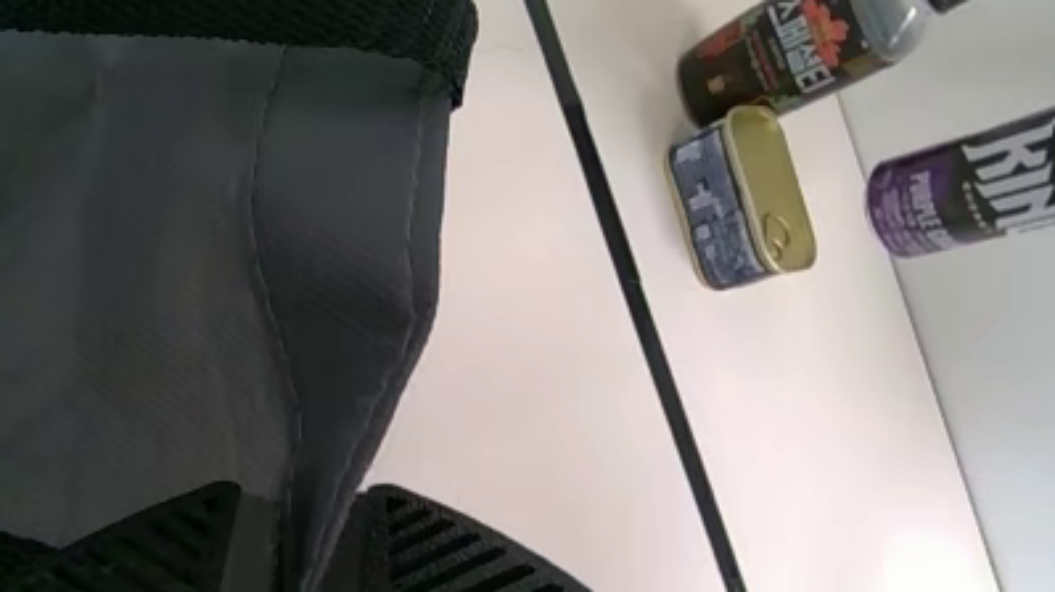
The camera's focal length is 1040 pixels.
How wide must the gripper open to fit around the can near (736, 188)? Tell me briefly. Best guess: 6.9 cm.
